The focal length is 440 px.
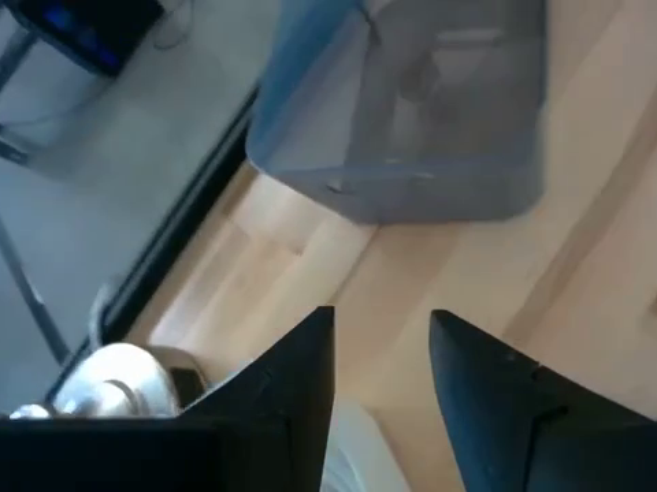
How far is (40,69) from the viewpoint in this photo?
2.796m

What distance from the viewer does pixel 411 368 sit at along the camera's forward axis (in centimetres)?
23.1

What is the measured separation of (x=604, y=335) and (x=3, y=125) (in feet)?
11.294

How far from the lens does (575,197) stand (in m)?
0.219

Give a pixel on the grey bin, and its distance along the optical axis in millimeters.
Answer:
(420, 110), 283 millimeters

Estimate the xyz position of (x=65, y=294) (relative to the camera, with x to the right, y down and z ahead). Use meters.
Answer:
(-1.132, 0.209, 1.926)

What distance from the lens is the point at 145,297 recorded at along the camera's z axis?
344mm

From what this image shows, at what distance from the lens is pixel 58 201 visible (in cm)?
221.2

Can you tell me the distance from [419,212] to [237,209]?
0.495ft

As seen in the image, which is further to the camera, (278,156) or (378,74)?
(378,74)

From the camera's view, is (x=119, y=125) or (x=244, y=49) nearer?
(x=244, y=49)

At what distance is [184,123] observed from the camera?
1.929 m

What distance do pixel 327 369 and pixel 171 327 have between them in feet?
0.872

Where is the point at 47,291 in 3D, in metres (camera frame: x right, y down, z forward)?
(-1.252, 0.204, 1.997)

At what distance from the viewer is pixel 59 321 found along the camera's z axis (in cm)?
188.0

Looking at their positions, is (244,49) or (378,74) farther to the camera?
(244,49)

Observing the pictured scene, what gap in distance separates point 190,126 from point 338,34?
5.715 ft

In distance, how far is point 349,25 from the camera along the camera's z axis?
12.45 inches
